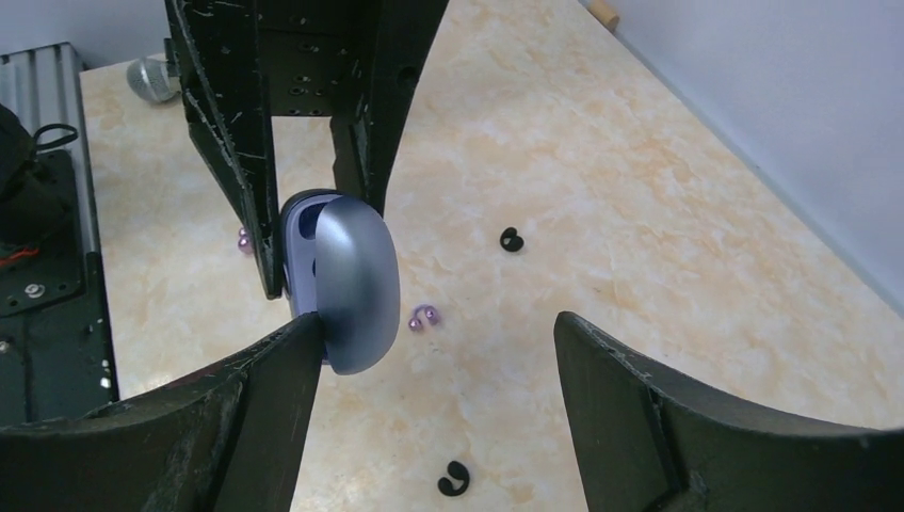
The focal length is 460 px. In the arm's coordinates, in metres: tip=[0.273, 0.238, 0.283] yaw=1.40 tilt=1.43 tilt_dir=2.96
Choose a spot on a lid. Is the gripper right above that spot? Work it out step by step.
Lid: at (357, 280)
Going straight down, the gripper lands at: (423, 459)
Offset right in the image ≈ -0.026 m
Offset up in the image ≈ 0.007 m
Image right, in the arm's axes = (cos(yaw), sin(yaw)) = (cos(1.40), sin(1.40)) = (0.170, 0.985)
Image up, in the arm's axes = (-sin(yaw), cos(yaw)) = (-0.985, 0.170)
Move = offset right × image right + offset up × image up = -0.026 × (0.170, 0.985) + 0.007 × (-0.985, 0.170) = (-0.011, -0.024) m
New position = tip + move = (0.273, 0.238) + (-0.011, -0.024) = (0.262, 0.214) m
Length of the move = √((-0.011)² + (-0.024)²) = 0.026 m
Lined up (within 0.02 m)? 0.026 ≥ 0.02, so no
